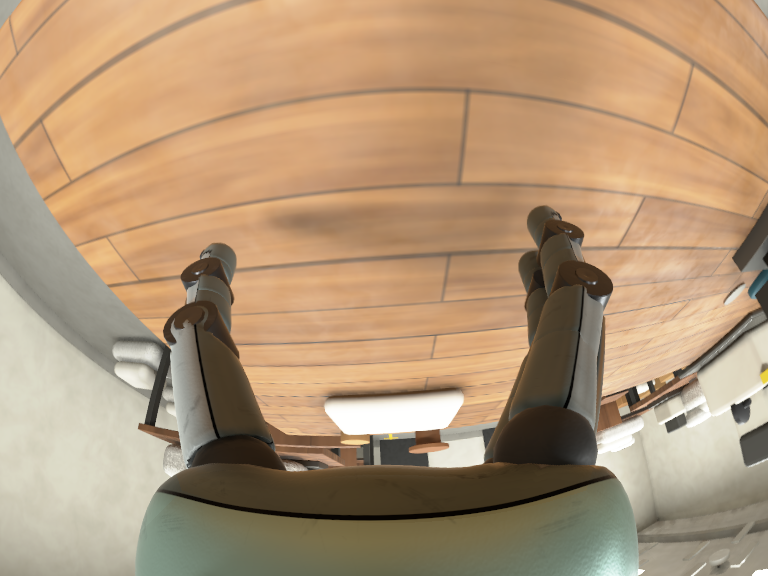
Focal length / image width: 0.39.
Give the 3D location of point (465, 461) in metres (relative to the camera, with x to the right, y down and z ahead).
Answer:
(1.376, 2.930, 4.348)

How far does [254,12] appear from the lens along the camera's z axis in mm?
87

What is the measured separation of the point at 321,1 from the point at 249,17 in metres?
0.035

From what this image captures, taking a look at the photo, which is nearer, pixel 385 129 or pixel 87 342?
pixel 385 129

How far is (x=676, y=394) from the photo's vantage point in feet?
5.124

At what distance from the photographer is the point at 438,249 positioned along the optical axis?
21.5 cm

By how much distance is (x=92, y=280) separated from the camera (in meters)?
1.284

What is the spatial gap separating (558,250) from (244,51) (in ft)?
0.529

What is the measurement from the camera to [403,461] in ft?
14.459

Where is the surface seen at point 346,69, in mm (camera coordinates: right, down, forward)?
(-18, -105, 116)

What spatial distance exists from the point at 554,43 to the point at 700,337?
890 mm

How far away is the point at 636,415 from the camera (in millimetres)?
2540

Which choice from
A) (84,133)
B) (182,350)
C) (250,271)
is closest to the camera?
(182,350)

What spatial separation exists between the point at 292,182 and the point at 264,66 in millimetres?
72

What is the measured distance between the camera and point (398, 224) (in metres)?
0.196

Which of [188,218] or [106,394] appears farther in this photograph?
[106,394]

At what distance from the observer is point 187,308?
3.16 inches

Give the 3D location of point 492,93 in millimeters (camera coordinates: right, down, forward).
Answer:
(57, -101, 126)

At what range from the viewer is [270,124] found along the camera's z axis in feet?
0.444

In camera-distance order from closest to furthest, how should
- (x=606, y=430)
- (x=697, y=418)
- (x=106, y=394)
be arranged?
(x=697, y=418) → (x=106, y=394) → (x=606, y=430)

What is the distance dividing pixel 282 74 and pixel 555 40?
14.0 cm

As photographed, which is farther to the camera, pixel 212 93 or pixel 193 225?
pixel 193 225

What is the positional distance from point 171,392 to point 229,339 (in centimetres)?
351.4
